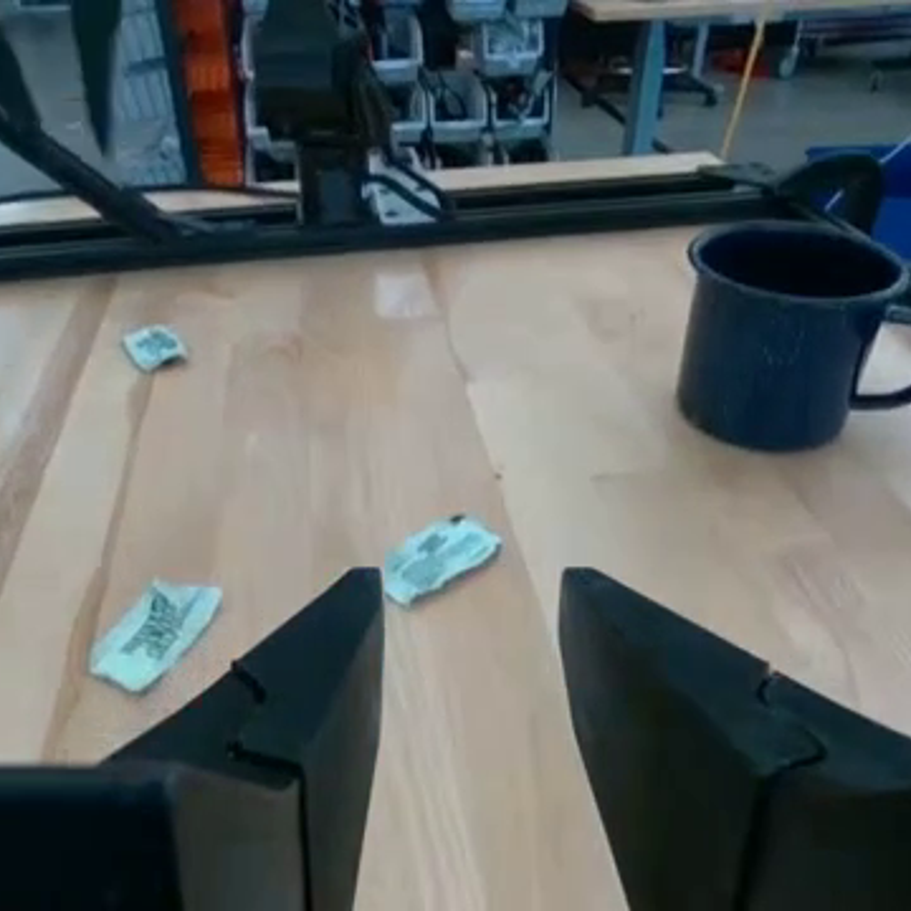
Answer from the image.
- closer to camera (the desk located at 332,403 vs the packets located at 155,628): the packets
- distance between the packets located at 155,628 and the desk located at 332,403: 7.2 inches
